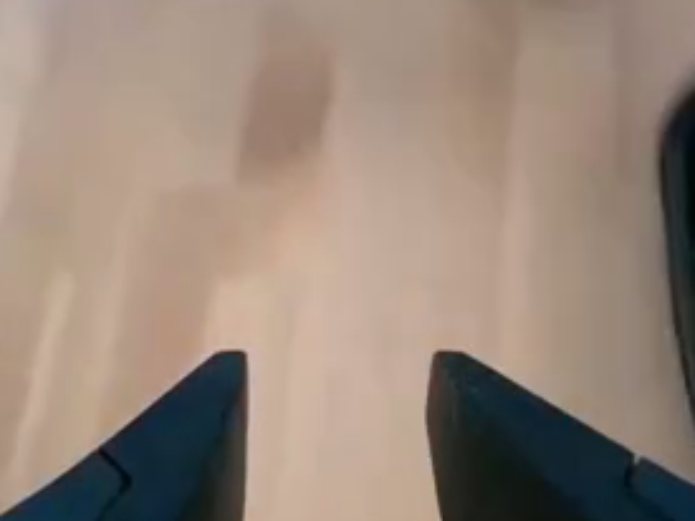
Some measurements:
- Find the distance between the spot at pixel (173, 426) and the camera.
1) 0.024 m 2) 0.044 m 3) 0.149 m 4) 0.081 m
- 4) 0.081 m
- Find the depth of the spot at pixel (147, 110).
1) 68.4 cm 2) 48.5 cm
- 2) 48.5 cm
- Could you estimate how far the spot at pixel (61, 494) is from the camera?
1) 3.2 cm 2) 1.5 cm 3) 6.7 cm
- 3) 6.7 cm
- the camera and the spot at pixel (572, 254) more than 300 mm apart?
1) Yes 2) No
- 1) Yes
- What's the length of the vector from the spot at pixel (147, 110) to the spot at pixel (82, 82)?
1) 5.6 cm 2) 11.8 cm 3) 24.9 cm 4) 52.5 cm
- 1) 5.6 cm
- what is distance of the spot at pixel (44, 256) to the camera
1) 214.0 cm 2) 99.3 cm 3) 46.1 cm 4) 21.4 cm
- 3) 46.1 cm
